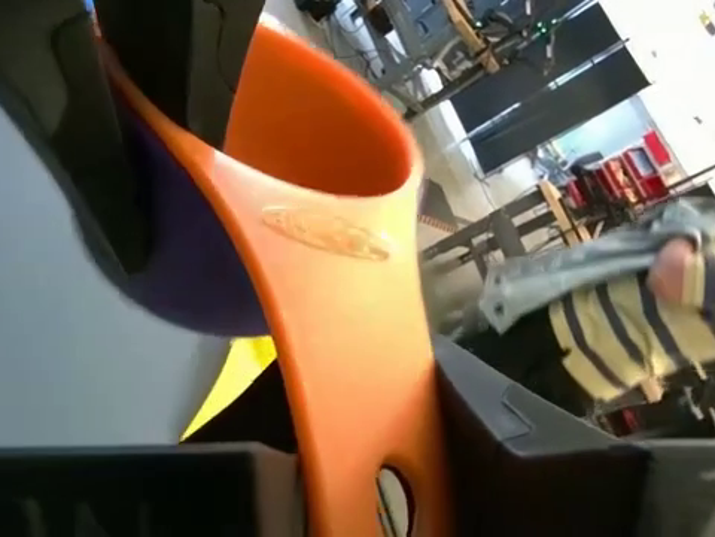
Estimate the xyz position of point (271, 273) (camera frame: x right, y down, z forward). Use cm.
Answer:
(-1.3, 0.1, 7.1)

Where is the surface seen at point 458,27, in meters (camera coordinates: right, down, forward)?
(0.630, -1.517, 3.079)

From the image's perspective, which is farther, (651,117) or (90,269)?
(651,117)

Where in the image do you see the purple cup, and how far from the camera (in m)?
(179, 245), 0.095 m

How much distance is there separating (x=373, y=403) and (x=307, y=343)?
1.3cm

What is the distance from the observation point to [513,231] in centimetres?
274.3

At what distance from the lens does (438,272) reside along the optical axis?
10.297 ft

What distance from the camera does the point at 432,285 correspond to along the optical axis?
9.683 feet

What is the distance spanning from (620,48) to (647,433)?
3.21 meters

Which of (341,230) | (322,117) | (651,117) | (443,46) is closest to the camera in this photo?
(341,230)

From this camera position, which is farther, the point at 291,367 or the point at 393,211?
the point at 393,211

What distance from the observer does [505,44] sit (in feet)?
11.24

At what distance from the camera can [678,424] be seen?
282.1cm

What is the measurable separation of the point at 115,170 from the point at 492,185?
5.01 m

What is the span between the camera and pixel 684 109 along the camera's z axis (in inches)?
157.91

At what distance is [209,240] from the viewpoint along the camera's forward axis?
9.1 cm

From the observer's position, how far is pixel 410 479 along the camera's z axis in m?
0.07

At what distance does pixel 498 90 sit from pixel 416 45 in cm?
173.4
